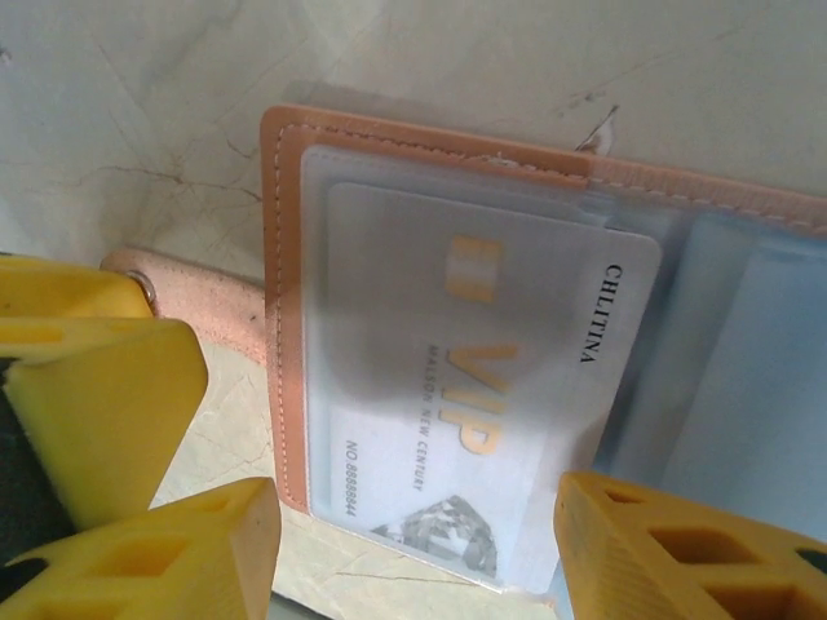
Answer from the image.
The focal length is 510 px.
How should the gripper move laterally to back off from the white credit card: to the right or to the left?
Answer:
Left
Need to move the gripper away from the card holder seen at (478, 296) — which way sideways should it go?
Answer:
Left
